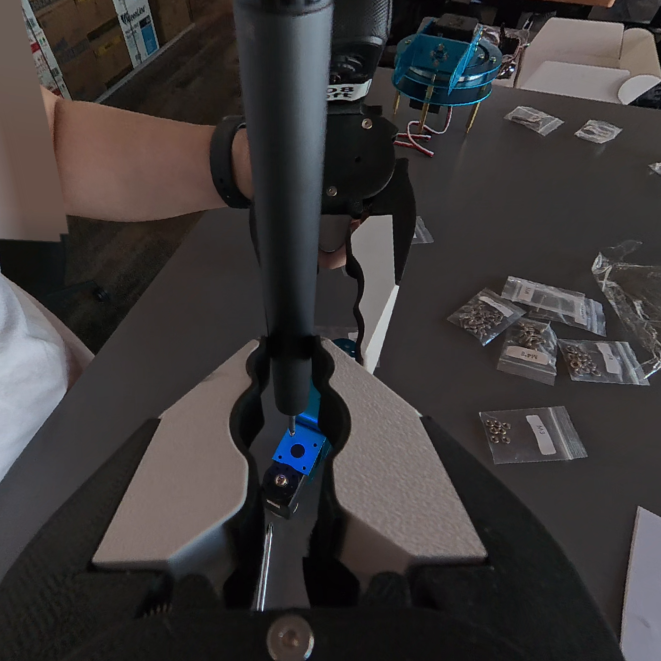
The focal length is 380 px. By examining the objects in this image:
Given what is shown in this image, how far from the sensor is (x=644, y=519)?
0.823 ft

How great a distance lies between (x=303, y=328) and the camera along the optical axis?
0.433ft

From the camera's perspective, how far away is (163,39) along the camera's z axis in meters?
3.330

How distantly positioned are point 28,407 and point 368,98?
22.61 inches

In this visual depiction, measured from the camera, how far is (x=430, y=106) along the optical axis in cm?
52.7

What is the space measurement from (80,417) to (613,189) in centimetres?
58.5

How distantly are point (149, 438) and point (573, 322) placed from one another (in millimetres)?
364

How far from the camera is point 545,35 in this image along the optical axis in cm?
142.9

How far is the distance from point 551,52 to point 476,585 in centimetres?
176.3

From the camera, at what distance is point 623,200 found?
18.51 inches

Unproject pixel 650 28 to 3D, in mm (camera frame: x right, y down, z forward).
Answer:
(2727, -2546, 3939)

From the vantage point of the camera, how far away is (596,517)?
0.816ft

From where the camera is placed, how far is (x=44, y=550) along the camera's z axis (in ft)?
0.186

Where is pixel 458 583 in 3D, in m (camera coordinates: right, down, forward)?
(0.020, 0.041, 0.058)

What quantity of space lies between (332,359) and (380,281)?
11.7 centimetres

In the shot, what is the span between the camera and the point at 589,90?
1220 millimetres

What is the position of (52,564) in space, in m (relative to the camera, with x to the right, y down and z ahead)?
(-0.046, 0.039, 0.054)
